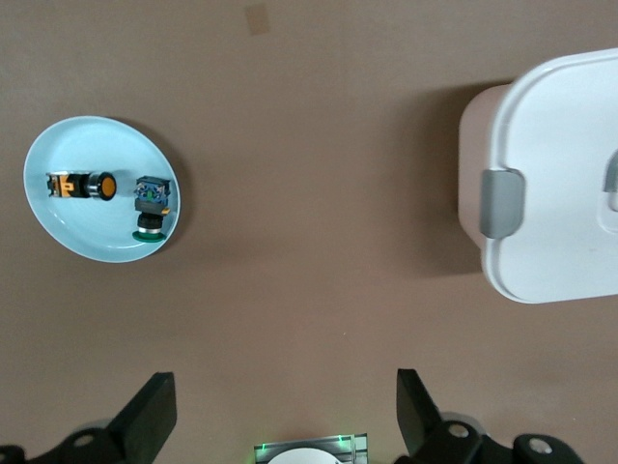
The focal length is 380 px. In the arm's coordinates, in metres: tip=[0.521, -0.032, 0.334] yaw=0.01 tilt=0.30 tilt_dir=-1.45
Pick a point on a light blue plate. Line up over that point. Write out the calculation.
Light blue plate: at (95, 227)
Spot straight below the gripper: (294, 184)
Gap right in the picture ≈ -0.262 m
Gap up in the picture ≈ -0.047 m
Picture right, in the arm's axes = (cos(yaw), sin(yaw)) = (cos(0.01), sin(0.01)) = (1.000, 0.010)
Picture up, in the arm's axes = (-sin(yaw), cos(yaw)) = (-0.010, 1.000)
Move = gap right · picture right + gap up · picture up = -0.262 · (1.000, 0.010) + (-0.047) · (-0.010, 1.000) = (-0.262, -0.050) m
New position = tip + move = (0.521, -0.032) + (-0.262, -0.050) = (0.259, -0.082) m
Length of the move = √((-0.262)² + (-0.050)²) = 0.267 m
Already lined up (within 0.02 m)? 0.267 ≥ 0.02, so no
